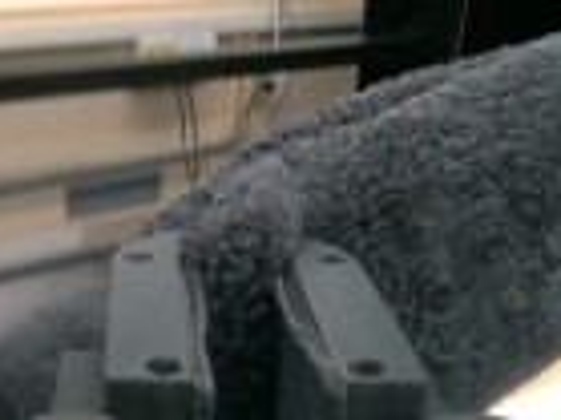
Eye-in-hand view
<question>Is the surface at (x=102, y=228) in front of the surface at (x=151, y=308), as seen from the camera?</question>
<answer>No.</answer>
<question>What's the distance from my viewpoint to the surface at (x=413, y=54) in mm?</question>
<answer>Approx. 1575mm.</answer>
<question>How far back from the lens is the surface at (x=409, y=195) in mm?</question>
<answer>Approx. 157mm.</answer>
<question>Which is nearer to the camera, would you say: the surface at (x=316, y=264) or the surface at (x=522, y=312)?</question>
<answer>The surface at (x=316, y=264).</answer>
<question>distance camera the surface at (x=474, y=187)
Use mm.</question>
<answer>Approx. 162mm.</answer>
